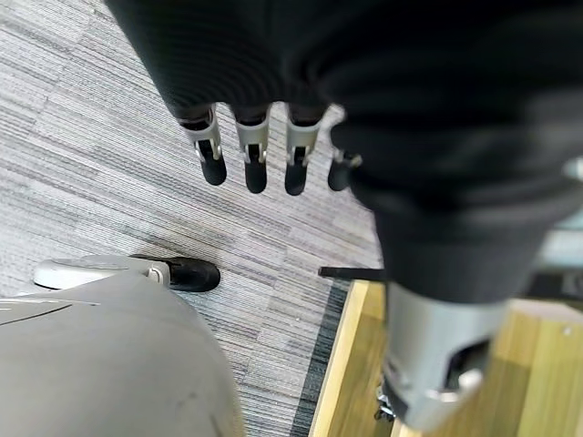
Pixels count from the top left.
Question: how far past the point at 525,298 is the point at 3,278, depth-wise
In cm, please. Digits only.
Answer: 18.7

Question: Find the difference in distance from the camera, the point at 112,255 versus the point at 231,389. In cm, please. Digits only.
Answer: 35.3

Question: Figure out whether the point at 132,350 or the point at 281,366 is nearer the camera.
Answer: point at 132,350

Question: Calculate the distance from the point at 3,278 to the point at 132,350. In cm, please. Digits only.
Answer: 53.0

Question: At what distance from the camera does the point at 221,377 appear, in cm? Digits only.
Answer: 13.7

